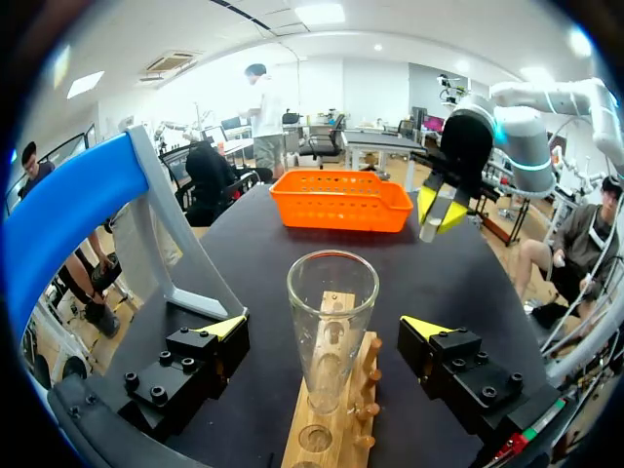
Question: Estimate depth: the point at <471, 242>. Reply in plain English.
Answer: The distance from the camera to the point at <471, 242> is 39.8 cm.

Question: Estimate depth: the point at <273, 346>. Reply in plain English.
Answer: The distance from the camera to the point at <273, 346> is 23.8 cm.

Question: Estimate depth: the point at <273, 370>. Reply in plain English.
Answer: The distance from the camera to the point at <273, 370> is 21.0 cm.

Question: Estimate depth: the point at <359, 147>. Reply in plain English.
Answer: The distance from the camera to the point at <359, 147> is 151.2 cm.

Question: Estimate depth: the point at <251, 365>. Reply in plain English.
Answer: The distance from the camera to the point at <251, 365> is 21.3 cm.

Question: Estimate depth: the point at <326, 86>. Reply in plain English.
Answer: The distance from the camera to the point at <326, 86> is 380.2 cm.

